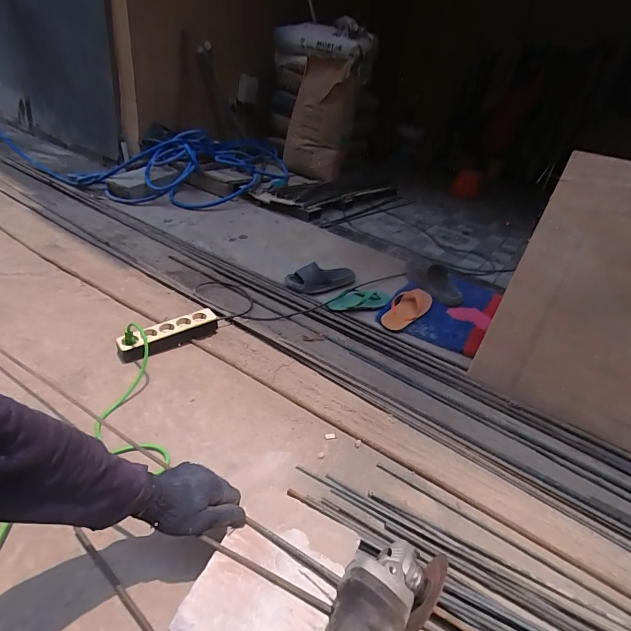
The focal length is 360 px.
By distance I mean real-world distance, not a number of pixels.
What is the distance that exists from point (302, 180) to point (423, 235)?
83.9 centimetres

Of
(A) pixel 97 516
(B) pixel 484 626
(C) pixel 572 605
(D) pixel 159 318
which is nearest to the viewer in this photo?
(A) pixel 97 516

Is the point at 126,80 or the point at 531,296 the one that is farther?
the point at 126,80

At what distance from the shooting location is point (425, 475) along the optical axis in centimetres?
73.0

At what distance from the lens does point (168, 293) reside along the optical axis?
1.190m

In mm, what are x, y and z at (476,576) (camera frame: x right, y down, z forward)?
(257, 418, 578)

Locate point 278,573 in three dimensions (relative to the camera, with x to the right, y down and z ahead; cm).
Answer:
(-4.7, 32.8, 46.0)

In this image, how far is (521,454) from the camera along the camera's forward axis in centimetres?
81.1

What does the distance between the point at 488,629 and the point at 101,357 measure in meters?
0.924

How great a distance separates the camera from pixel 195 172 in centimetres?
203.3

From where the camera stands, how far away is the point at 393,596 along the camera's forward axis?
378 mm

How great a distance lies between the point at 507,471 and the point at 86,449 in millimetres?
779

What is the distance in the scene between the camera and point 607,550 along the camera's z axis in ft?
2.162

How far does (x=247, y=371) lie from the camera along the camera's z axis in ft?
2.988

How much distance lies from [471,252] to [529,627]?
59.52 inches

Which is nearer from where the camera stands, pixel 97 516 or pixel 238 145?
pixel 97 516

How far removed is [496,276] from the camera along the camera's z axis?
5.078 ft

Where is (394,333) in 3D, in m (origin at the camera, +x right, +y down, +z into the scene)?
(0.252, 0.058, 1.150)

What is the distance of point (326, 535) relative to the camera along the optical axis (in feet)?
1.654

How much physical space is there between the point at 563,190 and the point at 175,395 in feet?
3.466

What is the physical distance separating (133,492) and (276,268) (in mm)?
1115

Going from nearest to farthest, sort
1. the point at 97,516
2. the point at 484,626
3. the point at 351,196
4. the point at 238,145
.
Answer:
the point at 97,516
the point at 484,626
the point at 351,196
the point at 238,145
